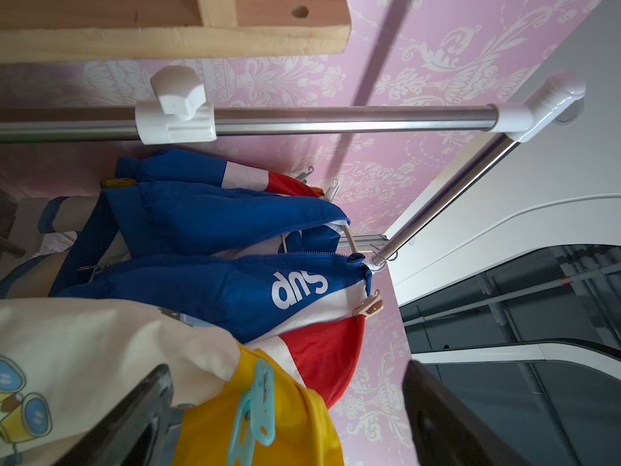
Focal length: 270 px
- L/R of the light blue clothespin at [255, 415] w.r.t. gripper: Left
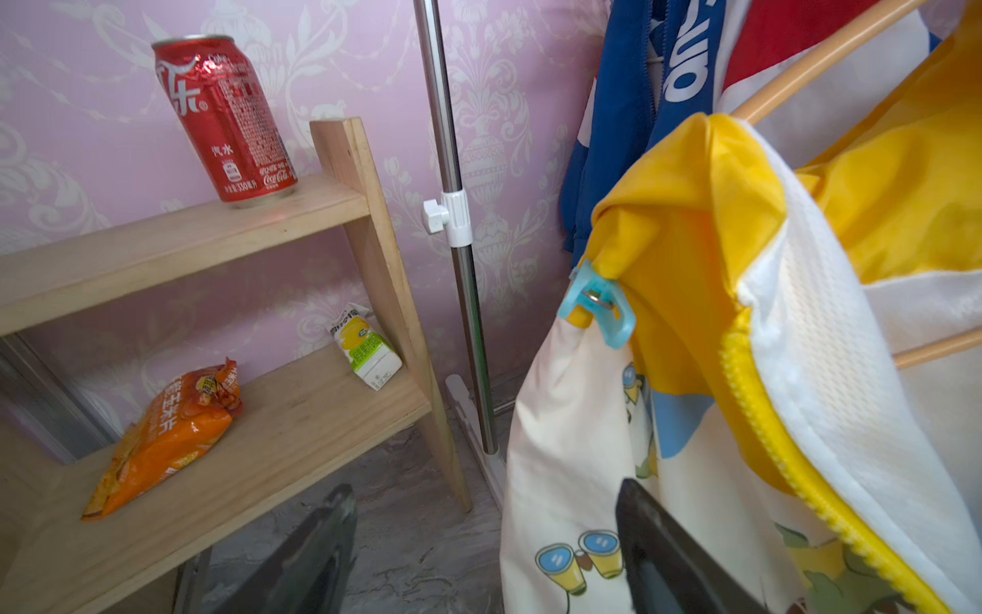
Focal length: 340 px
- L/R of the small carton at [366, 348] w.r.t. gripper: Left
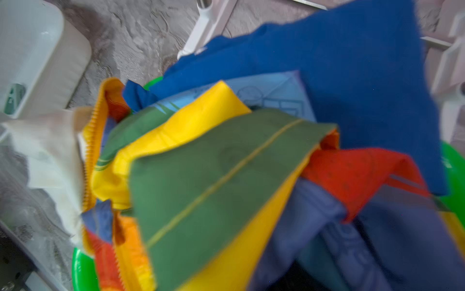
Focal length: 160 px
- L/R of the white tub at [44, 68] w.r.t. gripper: Left
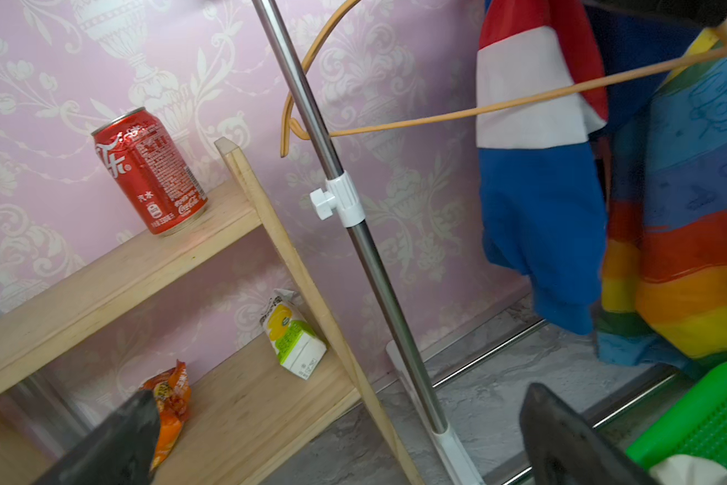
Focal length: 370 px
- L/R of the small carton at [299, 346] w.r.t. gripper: Left
